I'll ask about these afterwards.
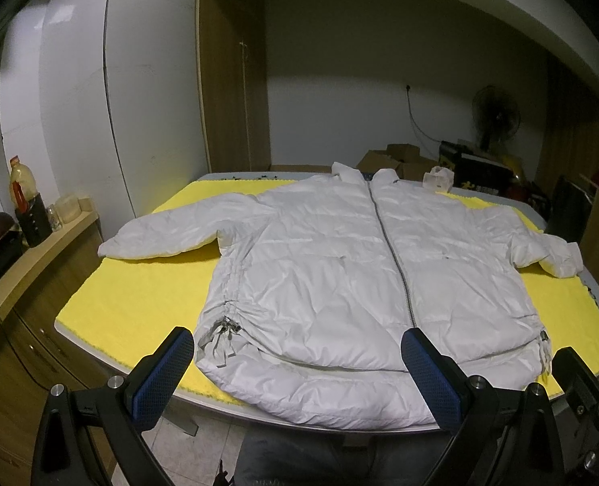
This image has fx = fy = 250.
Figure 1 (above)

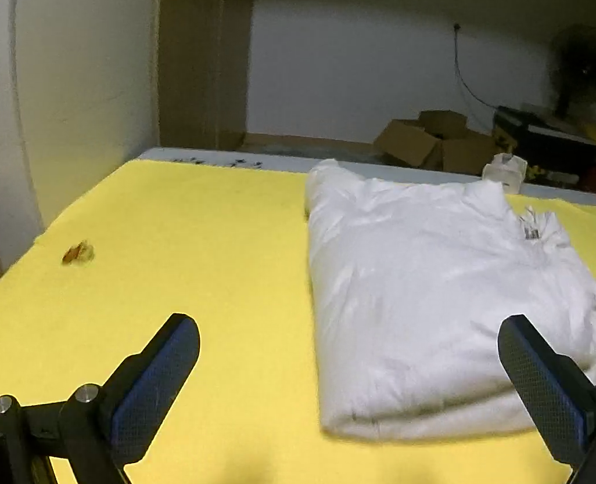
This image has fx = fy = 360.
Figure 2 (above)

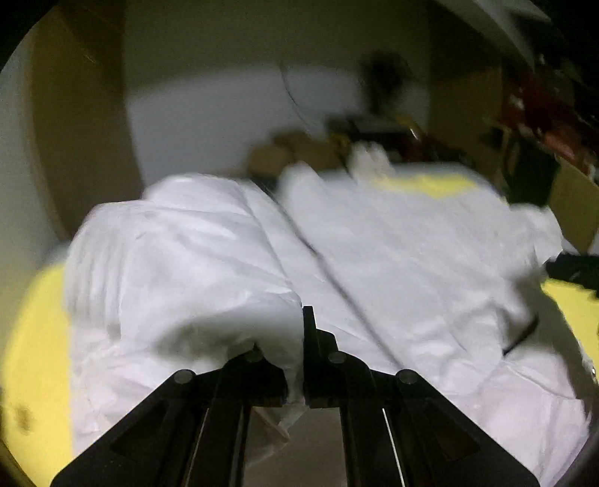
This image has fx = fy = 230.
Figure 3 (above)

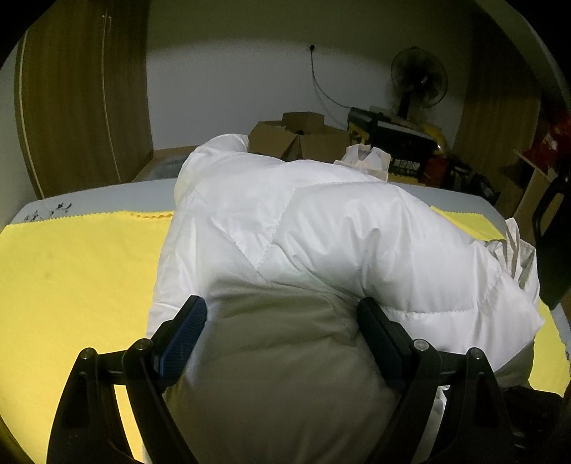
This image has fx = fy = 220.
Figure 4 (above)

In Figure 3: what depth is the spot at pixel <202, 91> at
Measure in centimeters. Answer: About 124.2 cm.
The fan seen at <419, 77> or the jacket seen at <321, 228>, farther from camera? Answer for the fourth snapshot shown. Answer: The fan.
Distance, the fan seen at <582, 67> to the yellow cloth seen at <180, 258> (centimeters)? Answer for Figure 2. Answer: About 194.8 cm.
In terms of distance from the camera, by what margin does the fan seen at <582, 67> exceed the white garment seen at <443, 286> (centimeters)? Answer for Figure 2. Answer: About 91.5 cm.
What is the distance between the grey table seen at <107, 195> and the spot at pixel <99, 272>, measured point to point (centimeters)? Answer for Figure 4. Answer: About 20.5 cm.
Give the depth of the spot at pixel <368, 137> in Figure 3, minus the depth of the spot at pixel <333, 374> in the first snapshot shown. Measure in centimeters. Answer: 107.6 cm.
